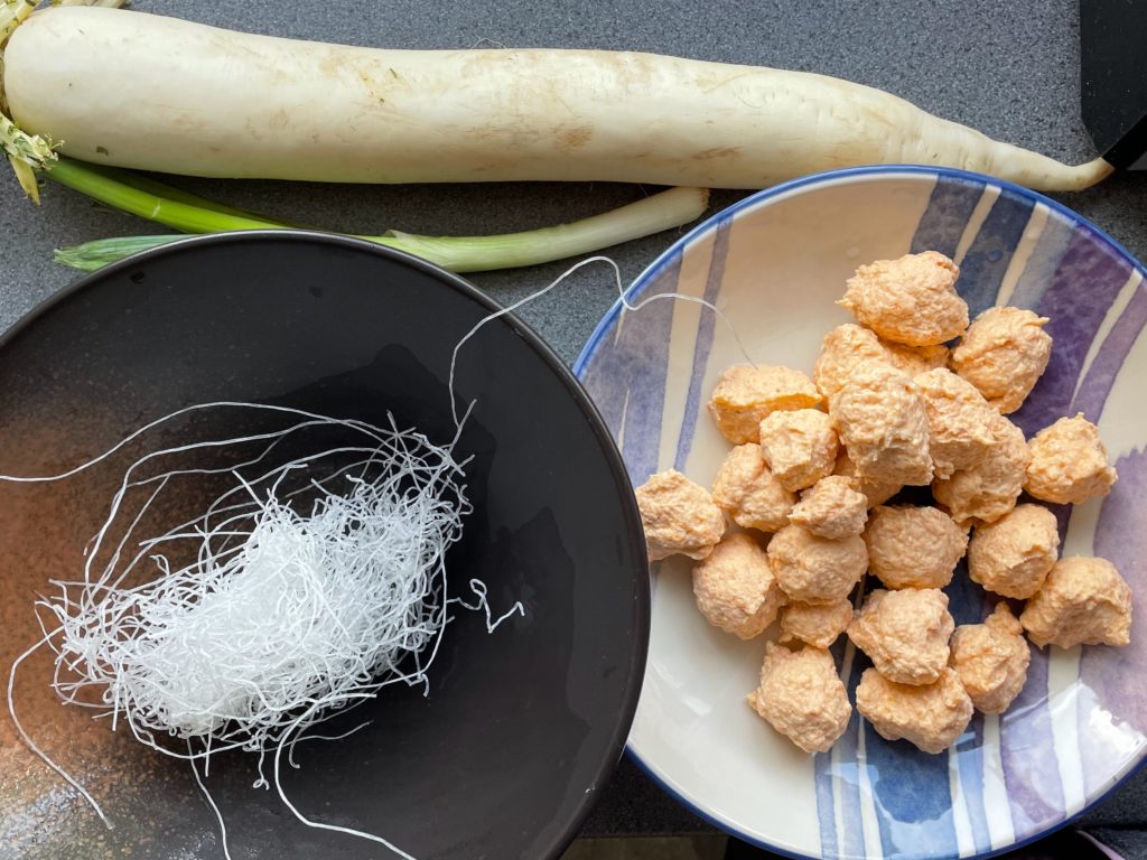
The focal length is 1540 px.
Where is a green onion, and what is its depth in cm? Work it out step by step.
Pixel: (411, 243)
Opposite edges: (62, 248), (690, 221)
Size in pixels = sqrt((690 - 62)**2 + (248 - 221)**2) = 629 px
Real size ~ 25.0 cm
Distance = focal length * real size / size in pixels = 1540 * 25.0 / 629 = 61.2 cm
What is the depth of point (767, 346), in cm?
60.2
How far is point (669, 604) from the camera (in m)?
0.588
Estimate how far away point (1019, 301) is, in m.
0.593
